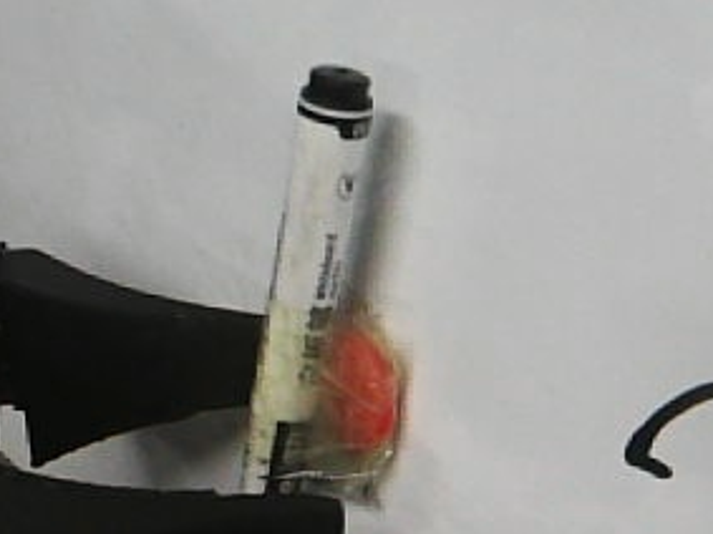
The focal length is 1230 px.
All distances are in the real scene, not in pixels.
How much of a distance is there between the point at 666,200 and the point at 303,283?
8.2 centimetres

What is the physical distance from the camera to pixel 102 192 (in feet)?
1.282

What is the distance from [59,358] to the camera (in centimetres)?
29.3

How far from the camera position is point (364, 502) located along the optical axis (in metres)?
0.302

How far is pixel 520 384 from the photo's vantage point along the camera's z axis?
258 millimetres

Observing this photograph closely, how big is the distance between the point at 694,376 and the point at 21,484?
125mm

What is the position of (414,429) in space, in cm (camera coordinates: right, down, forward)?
(1.4, 3.8, 28.5)

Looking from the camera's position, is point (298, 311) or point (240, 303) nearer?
point (298, 311)

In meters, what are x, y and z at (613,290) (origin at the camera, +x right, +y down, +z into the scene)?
(0.049, 0.005, 0.236)

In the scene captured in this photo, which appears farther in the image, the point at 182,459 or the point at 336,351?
the point at 182,459

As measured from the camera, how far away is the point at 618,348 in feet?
0.775

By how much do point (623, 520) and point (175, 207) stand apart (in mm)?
172

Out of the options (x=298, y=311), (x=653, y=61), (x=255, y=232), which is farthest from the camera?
(x=255, y=232)

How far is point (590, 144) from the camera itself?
0.777 ft

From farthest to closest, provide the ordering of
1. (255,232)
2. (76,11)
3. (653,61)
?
(76,11) > (255,232) > (653,61)

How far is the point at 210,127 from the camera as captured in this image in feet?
1.116

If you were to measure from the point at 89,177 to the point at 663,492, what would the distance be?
0.230 meters

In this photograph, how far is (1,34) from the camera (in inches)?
17.18

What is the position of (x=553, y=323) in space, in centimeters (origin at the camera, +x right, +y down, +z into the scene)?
(4.0, 1.1, 24.8)

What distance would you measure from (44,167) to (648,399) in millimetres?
255

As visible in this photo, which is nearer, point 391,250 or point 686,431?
point 686,431

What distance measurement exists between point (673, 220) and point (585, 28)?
40 mm

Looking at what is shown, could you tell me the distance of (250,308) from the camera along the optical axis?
33.3 cm
